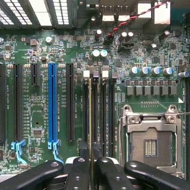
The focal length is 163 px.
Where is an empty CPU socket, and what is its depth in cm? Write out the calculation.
Location: (151, 142)
Opposite edges: (126, 138), (181, 139)
Size in pixels = √((181 - 126)² + (139 - 138)²) = 55 px
Physical size ≈ 6.7 cm
Distance from the camera = focal length · physical size / size in pixels = 163 · 6.7 / 55 = 19.9 cm
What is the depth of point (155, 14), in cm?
16.7
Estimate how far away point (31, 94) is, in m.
0.194
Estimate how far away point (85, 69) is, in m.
0.195
